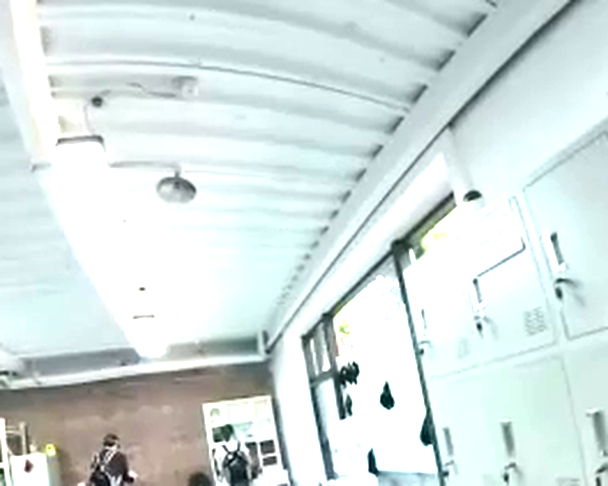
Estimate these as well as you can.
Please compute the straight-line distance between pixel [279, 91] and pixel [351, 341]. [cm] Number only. 252
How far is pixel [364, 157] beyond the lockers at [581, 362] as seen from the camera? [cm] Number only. 173
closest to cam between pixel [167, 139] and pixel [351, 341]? pixel [167, 139]
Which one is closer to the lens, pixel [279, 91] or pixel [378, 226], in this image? pixel [279, 91]
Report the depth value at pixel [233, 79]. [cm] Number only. 175
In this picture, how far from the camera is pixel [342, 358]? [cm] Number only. 370
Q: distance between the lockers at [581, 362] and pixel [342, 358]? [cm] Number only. 328
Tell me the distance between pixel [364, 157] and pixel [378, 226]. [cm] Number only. 48
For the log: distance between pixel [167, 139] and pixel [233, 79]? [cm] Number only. 51
